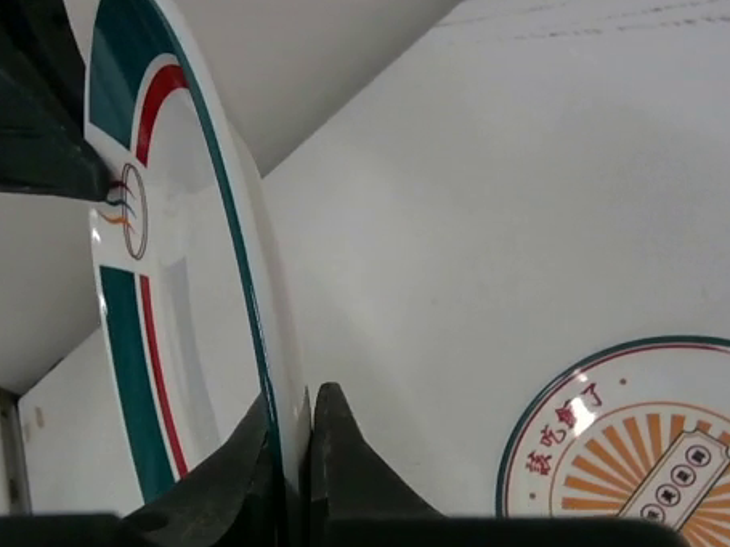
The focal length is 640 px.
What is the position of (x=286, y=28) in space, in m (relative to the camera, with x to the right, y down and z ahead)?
(-0.074, -0.228, 0.601)

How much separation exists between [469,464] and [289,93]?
417 millimetres

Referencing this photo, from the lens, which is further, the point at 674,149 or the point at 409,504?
the point at 674,149

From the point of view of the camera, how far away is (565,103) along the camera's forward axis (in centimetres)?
48.8

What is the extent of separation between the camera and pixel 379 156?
0.56 metres

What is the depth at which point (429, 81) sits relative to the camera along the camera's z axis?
57.7cm

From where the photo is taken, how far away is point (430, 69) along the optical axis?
58.3cm

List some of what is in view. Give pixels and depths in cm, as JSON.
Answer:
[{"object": "sunburst plate", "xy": [676, 486], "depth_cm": 32.1}]

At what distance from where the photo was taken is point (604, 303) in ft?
1.29

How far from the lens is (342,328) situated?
1.573 feet

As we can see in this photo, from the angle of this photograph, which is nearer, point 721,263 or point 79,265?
point 721,263

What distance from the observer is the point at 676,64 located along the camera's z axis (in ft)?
1.50

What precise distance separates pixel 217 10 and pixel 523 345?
1.293 ft

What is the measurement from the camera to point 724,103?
42.5cm

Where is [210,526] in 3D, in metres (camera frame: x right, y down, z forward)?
(-0.017, 0.028, 0.067)

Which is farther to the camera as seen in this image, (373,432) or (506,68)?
(506,68)

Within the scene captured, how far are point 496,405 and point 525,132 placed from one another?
0.22 metres
